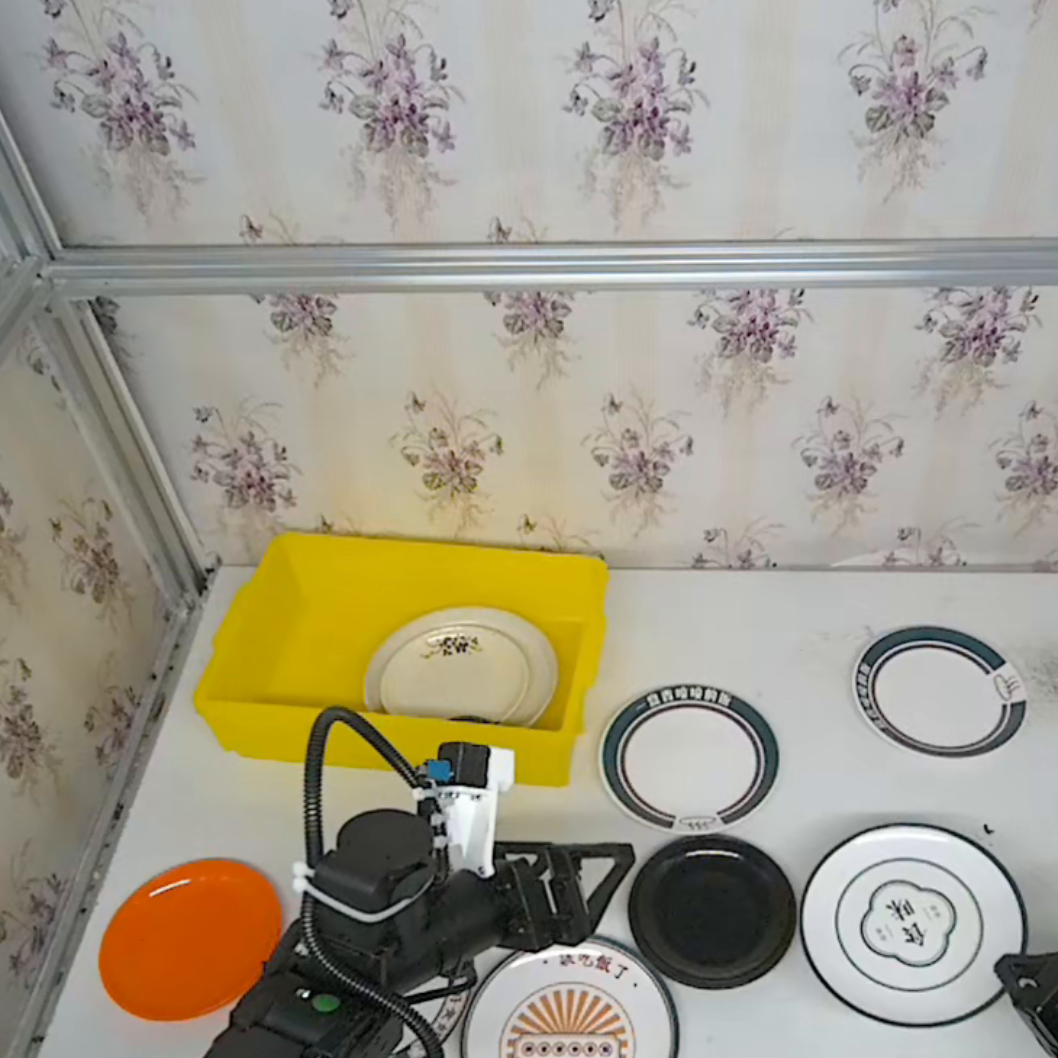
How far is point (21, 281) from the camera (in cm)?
91.5
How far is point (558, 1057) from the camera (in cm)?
86.7
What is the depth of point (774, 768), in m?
1.048
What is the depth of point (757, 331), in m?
1.093
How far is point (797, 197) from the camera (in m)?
0.988
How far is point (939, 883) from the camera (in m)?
0.887
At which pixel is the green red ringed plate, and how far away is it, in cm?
(681, 755), 106.9 cm
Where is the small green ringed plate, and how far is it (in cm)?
(947, 692), 114.2 cm
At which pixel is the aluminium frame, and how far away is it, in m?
(31, 270), 0.925 m
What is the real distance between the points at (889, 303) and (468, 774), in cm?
66.1
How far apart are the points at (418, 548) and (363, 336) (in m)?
0.236
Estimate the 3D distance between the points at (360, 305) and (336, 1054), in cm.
77.4
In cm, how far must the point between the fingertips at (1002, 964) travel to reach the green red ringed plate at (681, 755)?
37.5
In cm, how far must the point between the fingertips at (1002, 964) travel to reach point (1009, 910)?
4.5
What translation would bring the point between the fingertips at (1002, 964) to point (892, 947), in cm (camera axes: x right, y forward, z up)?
-7.9, 3.0, 0.6
